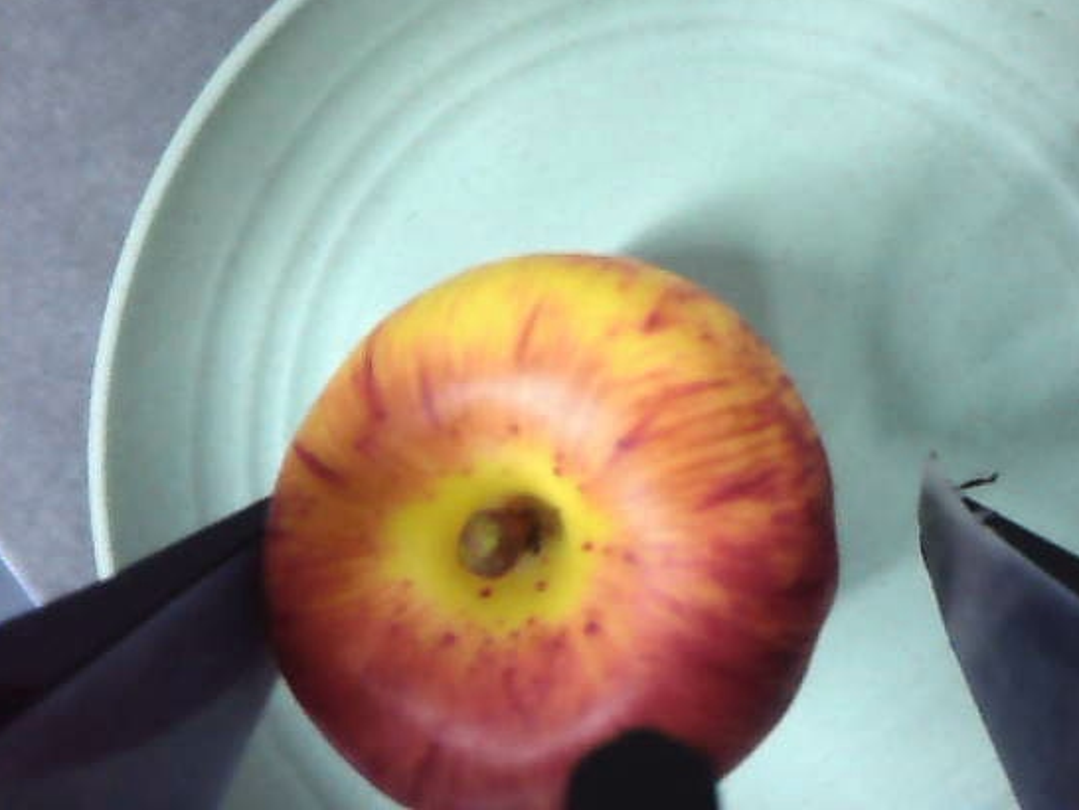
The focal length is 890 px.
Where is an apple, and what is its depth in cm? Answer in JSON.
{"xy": [554, 532], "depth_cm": 9.5}
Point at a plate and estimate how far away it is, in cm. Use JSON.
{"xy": [910, 103], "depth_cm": 14.5}
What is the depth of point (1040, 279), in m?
0.145
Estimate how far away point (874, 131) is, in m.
0.147
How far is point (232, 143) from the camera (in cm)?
14.9
